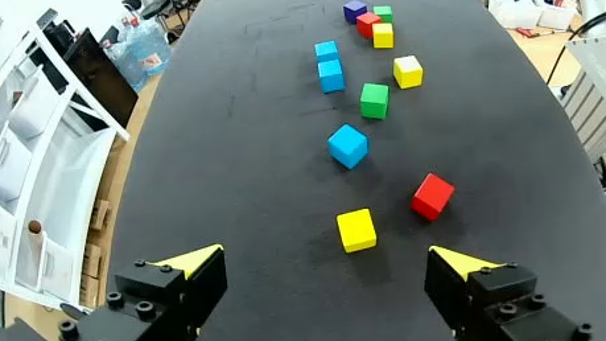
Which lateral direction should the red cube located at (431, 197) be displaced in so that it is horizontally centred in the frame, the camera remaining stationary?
Left.

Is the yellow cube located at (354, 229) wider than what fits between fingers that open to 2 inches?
No.

